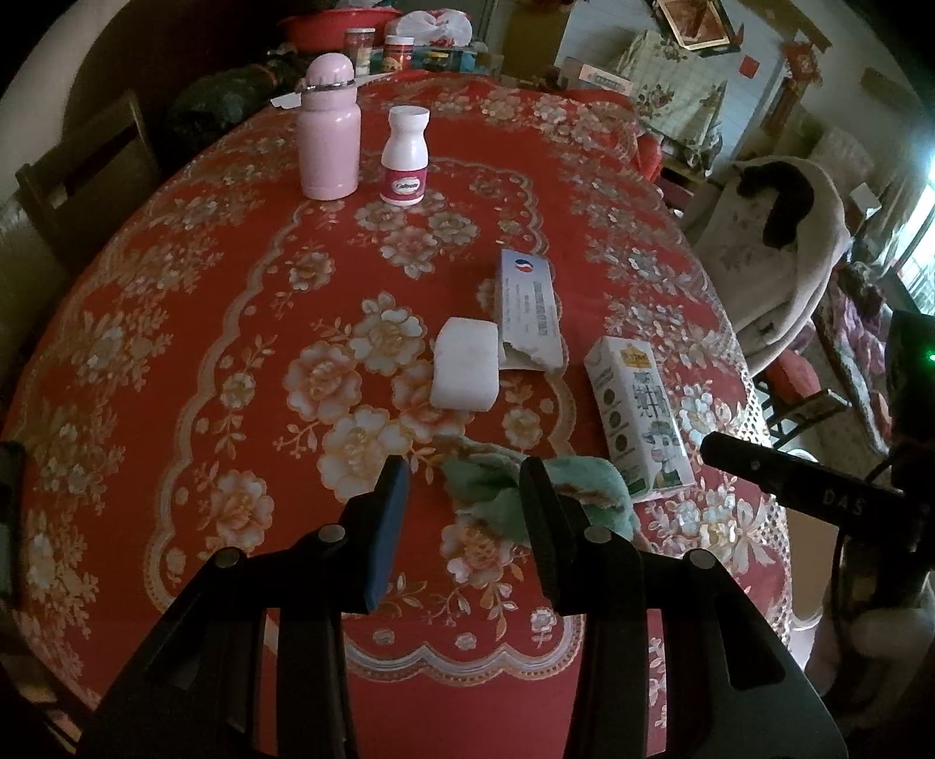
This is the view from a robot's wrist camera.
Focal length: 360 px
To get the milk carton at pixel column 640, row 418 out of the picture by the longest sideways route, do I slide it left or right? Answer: Left.
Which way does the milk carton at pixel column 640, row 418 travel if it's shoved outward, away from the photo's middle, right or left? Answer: Right.
